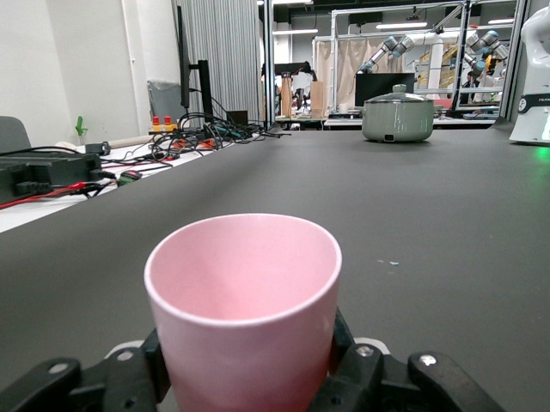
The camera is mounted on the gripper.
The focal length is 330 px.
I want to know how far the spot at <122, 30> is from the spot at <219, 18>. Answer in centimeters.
Around 79.6cm.
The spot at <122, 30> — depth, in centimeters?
That's 241.2cm.
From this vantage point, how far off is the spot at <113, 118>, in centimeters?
About 263.5cm.
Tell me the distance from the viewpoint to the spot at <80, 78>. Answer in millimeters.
Depth: 2587mm.
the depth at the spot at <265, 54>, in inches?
It's 68.5in away.
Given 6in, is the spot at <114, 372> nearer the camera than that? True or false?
true
